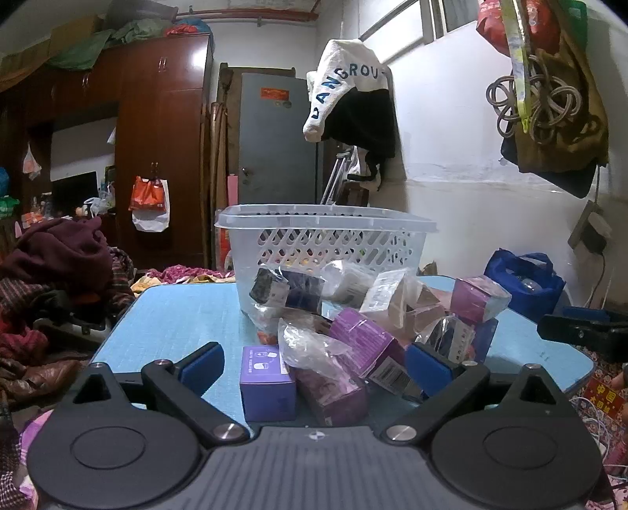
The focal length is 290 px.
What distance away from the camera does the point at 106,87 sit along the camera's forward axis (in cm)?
163.4

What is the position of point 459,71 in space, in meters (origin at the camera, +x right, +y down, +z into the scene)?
(0.572, -0.812, 0.825)

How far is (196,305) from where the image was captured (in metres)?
0.387

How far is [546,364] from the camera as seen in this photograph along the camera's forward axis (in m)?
0.245

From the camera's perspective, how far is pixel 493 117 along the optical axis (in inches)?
29.10

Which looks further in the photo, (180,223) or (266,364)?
(180,223)

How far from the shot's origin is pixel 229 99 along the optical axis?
7.890 ft

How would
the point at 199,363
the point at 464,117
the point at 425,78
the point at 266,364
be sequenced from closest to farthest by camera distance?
the point at 199,363, the point at 266,364, the point at 464,117, the point at 425,78

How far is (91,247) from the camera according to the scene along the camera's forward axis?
74.6 cm

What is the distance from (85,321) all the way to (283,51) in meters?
3.059

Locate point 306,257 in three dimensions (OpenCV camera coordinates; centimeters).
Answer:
(-0.9, -2.5, 34.5)

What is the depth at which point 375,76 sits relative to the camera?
128.7 cm

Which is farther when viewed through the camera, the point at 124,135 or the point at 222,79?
the point at 222,79

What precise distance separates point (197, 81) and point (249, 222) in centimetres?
239.9

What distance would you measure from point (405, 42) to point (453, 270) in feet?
3.916

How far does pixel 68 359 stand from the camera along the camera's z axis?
0.632 meters

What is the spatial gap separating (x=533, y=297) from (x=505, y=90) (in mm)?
504

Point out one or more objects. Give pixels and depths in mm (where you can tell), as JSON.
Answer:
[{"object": "bed", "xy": [46, 283]}, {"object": "wrapped purple box", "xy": [334, 385], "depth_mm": 184}, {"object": "dark wardrobe", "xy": [156, 137], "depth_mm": 1956}, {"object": "blue table", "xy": [176, 314], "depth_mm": 357}, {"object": "small purple box", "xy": [266, 383], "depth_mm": 186}, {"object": "white lattice basket", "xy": [326, 239], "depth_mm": 338}]
